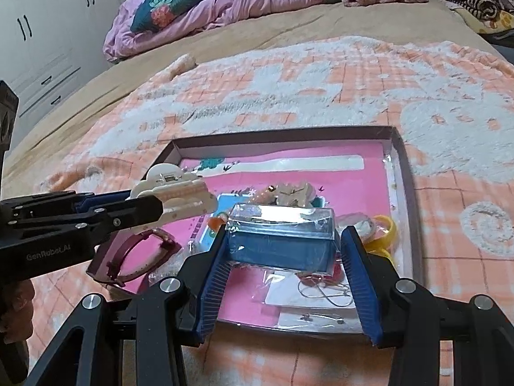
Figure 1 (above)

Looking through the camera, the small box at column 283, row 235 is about 10.0 centimetres away.
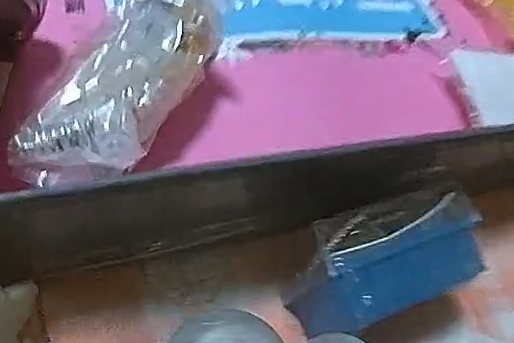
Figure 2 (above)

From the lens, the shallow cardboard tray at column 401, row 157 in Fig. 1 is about 26.5 centimetres away.
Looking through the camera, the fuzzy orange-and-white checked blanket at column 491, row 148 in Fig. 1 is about 28.2 centimetres away.
